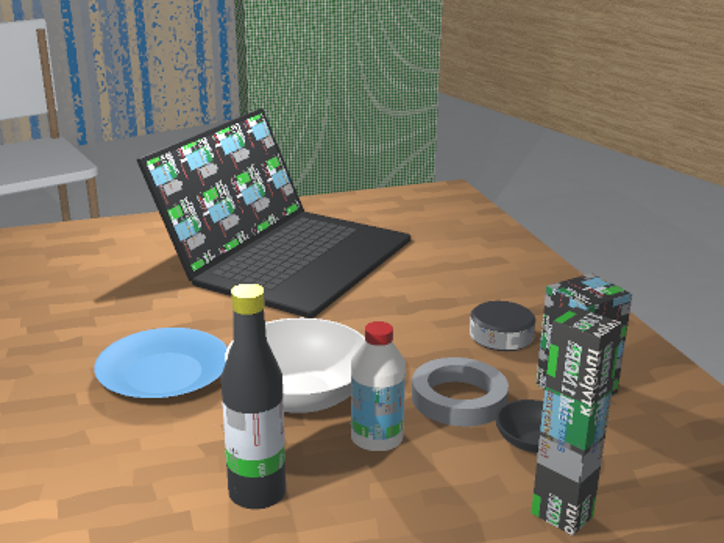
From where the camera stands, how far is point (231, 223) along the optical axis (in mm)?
1432

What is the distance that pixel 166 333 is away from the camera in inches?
46.22

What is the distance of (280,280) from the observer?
1336 mm

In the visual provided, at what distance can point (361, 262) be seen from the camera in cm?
139.7

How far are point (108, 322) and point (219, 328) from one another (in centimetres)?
16.1

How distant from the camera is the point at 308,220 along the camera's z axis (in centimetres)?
155.3

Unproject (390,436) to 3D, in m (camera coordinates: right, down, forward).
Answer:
(0.031, 0.180, 0.979)

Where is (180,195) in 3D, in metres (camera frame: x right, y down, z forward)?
(-0.280, -0.117, 1.349)

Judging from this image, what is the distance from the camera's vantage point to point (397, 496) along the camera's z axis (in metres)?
0.915

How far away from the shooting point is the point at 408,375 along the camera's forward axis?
44.29 inches

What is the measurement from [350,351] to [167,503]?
0.316 m

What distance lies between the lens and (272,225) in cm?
151.5

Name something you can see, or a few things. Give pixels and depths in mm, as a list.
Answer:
- box [574,417]: 822 mm
- bottle [378,390]: 949 mm
- laptop [256,220]: 1483 mm
